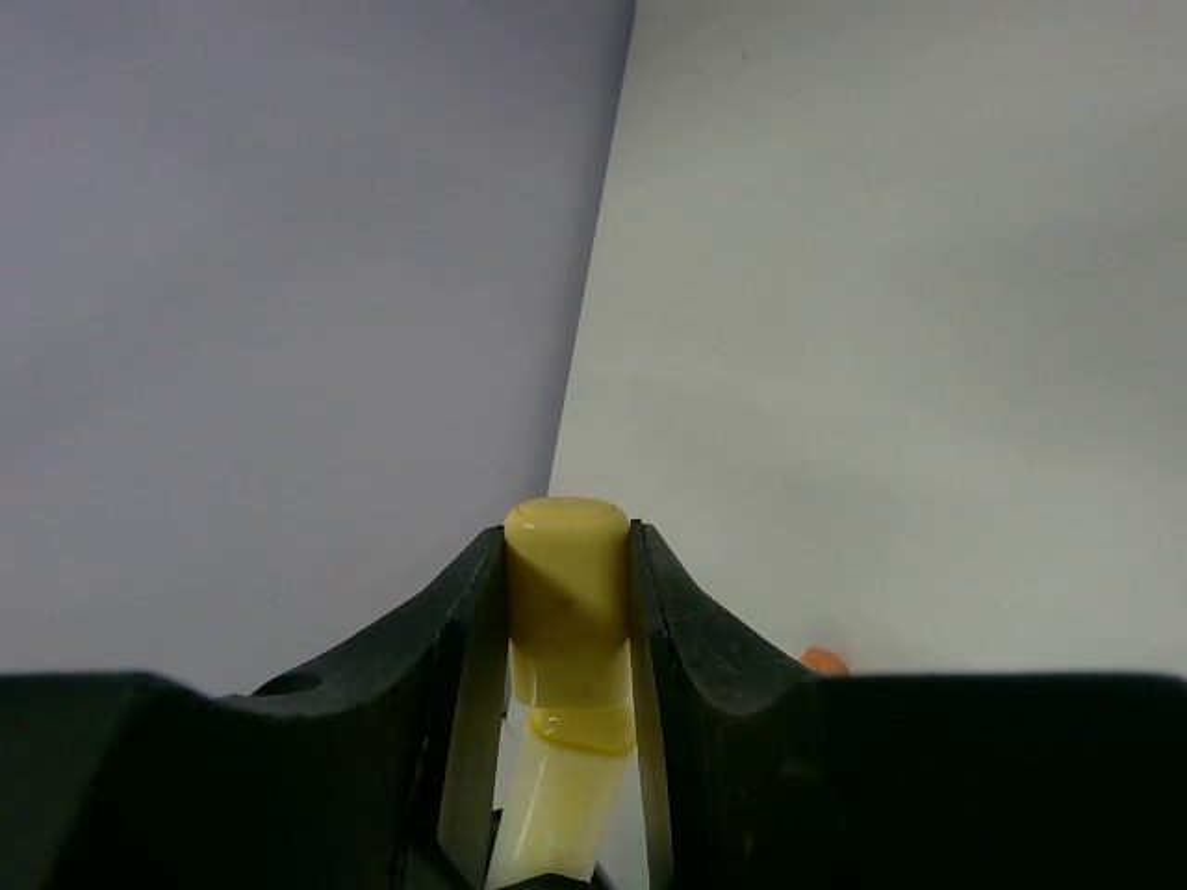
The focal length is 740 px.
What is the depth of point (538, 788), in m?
0.153
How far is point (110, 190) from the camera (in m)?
0.506
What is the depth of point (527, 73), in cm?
62.0
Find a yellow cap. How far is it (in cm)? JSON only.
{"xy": [566, 542], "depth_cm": 13.0}
